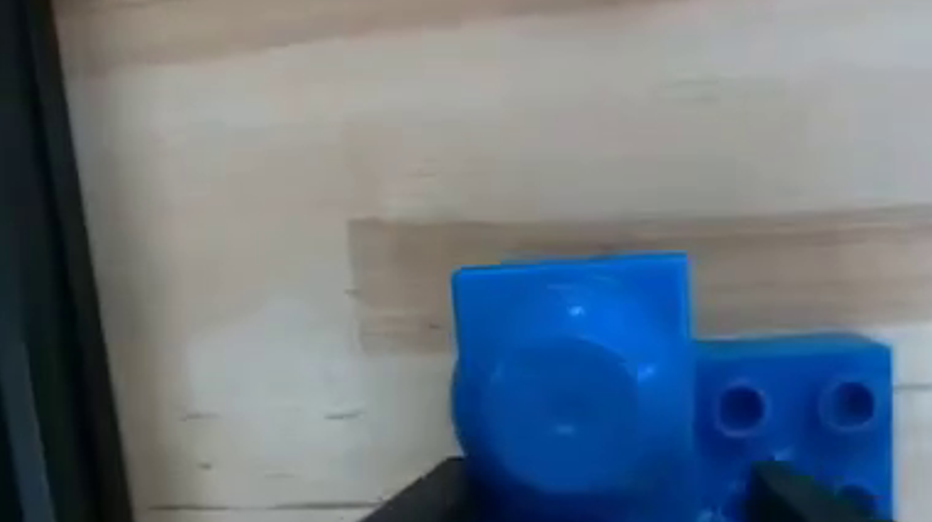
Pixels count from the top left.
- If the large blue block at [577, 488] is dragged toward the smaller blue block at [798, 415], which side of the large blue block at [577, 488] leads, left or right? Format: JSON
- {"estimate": "right"}
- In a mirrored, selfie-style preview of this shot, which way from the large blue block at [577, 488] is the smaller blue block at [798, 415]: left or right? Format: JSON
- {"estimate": "left"}
